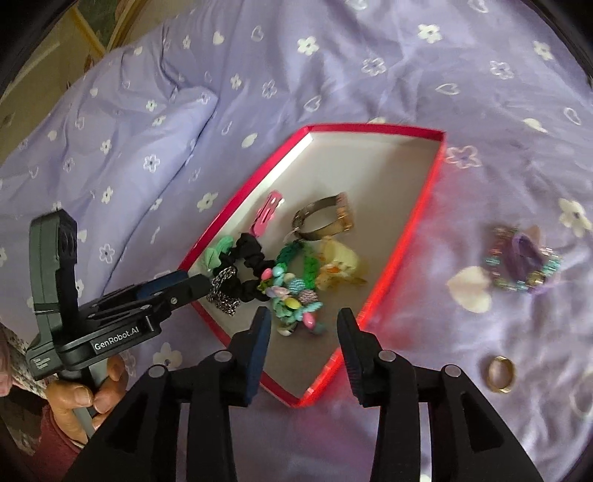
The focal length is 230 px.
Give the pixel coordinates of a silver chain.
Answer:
(222,296)

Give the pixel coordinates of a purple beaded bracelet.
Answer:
(526, 263)

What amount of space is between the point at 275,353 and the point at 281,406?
0.045 m

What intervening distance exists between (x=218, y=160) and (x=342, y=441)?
1.600 ft

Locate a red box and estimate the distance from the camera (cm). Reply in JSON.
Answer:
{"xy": [371, 127], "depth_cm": 24.8}

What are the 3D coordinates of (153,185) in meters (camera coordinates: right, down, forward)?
(-0.367, -0.171, 0.463)

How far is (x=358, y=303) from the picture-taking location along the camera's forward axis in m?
0.159

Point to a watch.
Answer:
(326, 219)

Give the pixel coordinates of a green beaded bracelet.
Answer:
(297,292)

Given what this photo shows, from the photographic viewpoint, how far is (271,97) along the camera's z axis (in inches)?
16.34

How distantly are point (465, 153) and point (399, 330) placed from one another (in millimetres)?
205

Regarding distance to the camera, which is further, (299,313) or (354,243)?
(354,243)

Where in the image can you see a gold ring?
[500, 373]

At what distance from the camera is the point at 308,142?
1.047 ft

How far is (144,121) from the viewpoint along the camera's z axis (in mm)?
541

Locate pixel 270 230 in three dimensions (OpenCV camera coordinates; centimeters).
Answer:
(-3.4, -2.6, 25.0)

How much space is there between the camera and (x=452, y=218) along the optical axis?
0.523ft

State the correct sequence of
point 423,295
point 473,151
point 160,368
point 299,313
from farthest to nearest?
point 473,151
point 299,313
point 423,295
point 160,368

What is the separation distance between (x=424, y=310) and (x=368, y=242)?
76mm

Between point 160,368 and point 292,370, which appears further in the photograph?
point 292,370

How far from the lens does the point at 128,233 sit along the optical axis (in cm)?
43.0

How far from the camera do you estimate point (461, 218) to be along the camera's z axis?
0.155 meters

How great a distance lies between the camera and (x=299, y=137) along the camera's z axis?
312 millimetres
